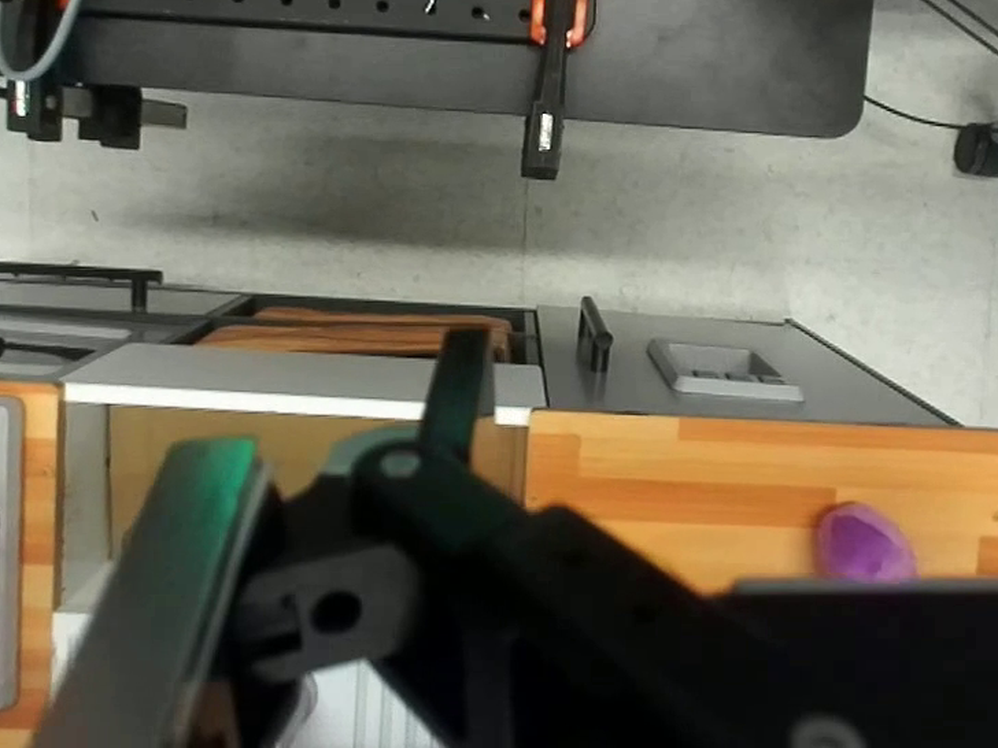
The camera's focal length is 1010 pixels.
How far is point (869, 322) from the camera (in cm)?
130.1
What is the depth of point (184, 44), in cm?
53.8
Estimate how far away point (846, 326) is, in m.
1.300
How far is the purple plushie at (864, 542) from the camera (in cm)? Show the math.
True size ≈ 6.2 cm
Endpoints: (816, 542), (908, 542)
Size in pixels = 908 - 816 = 92 px
Distance = focal length × true size / size in pixels = 1010 × 6.2 / 92 = 68.1 cm
